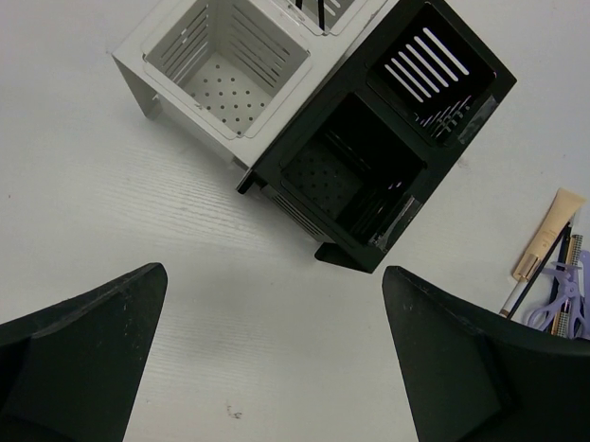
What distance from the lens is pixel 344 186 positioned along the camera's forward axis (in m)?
0.357

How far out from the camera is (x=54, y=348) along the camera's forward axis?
0.254 ft

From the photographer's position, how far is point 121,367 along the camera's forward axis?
4.29 inches

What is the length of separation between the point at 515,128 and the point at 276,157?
13.35 inches

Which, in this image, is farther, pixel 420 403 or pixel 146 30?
pixel 146 30

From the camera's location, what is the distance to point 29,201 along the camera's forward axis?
1.047ft

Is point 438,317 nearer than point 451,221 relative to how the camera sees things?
Yes

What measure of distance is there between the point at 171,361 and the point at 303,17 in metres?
0.306

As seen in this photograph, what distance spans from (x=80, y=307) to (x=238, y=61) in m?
0.281

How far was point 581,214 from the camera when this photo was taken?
448mm

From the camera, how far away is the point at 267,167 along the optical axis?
23.6cm

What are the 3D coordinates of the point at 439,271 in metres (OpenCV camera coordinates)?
(0.158, 0.055, 0.403)

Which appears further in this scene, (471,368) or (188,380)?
(188,380)

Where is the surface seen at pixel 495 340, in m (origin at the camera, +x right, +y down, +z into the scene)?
(0.040, 0.024, 0.073)

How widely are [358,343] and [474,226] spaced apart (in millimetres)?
184

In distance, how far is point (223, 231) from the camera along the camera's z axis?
0.355 m

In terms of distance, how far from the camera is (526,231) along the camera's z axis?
0.430 meters
